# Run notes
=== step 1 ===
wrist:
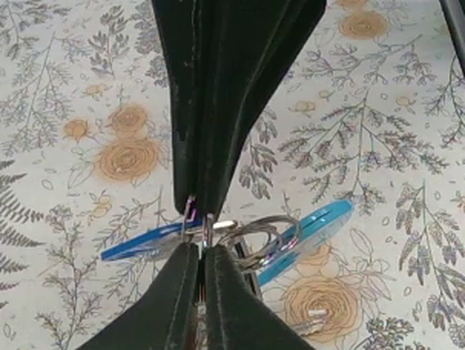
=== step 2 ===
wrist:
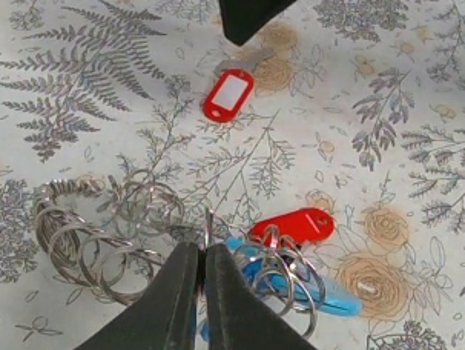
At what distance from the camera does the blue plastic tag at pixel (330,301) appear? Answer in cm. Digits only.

30.3

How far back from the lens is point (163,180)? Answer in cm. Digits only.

33.8

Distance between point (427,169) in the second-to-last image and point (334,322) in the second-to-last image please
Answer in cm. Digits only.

12.2

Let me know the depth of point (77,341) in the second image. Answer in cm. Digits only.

27.0

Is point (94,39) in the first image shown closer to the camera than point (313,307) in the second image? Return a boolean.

false

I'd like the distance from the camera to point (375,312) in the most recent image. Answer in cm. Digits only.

30.5

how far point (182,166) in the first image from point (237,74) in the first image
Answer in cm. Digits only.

3.0

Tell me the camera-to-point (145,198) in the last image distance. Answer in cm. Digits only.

32.7

